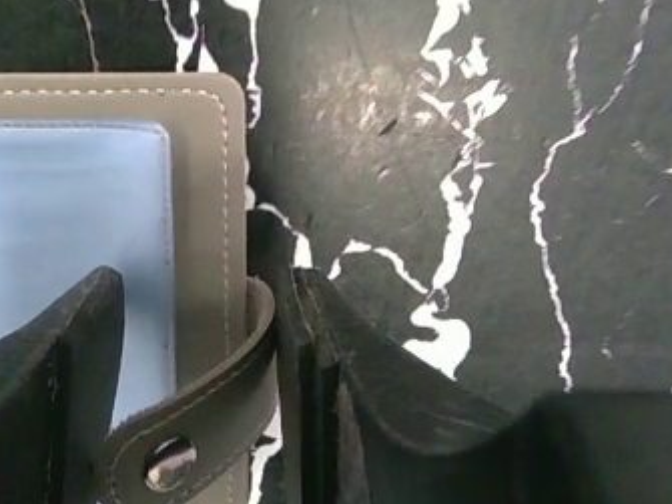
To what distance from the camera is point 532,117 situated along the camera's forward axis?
0.165 metres

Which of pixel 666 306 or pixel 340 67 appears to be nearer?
pixel 340 67

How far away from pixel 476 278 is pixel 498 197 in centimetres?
1.9

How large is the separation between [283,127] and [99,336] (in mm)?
60

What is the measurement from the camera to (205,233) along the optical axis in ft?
0.514

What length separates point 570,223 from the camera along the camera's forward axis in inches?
6.99

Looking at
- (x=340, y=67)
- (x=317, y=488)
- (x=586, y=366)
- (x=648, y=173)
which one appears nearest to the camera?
(x=317, y=488)

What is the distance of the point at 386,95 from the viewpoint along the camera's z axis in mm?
157

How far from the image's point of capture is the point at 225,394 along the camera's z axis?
134 millimetres

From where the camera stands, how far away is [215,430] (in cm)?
13.4

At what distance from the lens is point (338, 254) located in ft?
0.560

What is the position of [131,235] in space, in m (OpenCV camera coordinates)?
(-0.039, -0.003, 0.149)

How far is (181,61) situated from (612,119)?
0.292 ft

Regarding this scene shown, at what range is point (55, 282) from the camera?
0.149 metres

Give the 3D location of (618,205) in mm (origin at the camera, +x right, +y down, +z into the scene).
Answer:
(60, -10, 178)

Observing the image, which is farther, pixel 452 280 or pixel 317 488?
pixel 452 280

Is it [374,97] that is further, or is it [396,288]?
[396,288]

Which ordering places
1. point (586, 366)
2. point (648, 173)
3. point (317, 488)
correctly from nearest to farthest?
point (317, 488) → point (648, 173) → point (586, 366)

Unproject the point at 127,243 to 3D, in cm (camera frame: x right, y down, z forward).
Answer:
(-4.0, -0.2, 14.9)

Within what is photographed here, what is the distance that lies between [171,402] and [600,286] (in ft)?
0.348

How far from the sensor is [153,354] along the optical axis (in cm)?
15.9

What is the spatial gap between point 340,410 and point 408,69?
0.091m

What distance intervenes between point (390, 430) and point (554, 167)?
11.3 cm
